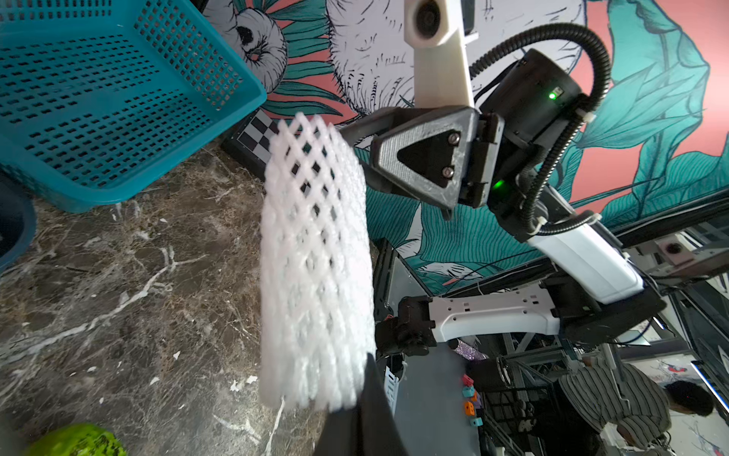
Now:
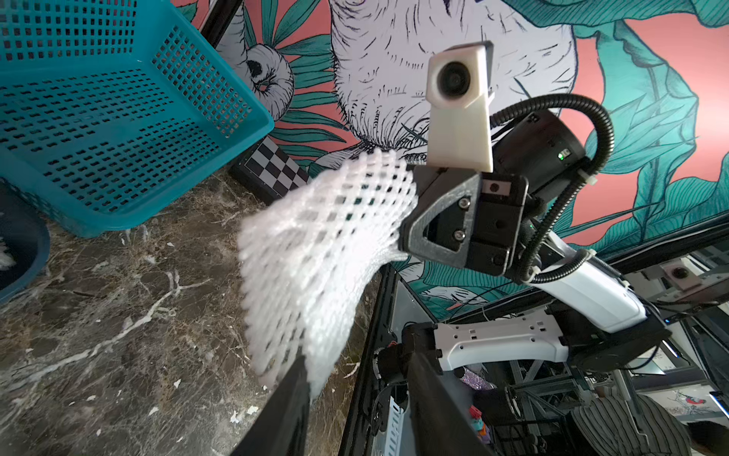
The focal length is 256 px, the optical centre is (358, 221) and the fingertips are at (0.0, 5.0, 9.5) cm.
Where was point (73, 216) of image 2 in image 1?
[59, 190]
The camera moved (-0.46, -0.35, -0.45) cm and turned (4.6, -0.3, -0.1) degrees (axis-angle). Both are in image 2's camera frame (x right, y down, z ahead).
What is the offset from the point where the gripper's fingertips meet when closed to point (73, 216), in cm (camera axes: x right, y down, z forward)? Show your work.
In image 1: (59, 190)
Lens distortion: small, but non-square pixels can throw off triangulation
Depth ≈ 20.8 cm
Right of the camera = (x - centre x) · depth / focal length = (73 - 358) · 20.8 / 256 = -23.2 cm
Down from the camera = (y - centre y) · depth / focal length = (216 - 221) · 20.8 / 256 = -0.4 cm
Offset = (right, down, depth) - fingertips = (-23.2, -0.4, 20.8) - (0.0, 5.0, 9.5) = (-23.2, -5.4, 11.3) cm
If I closed now, would that point be between the fingertips? no
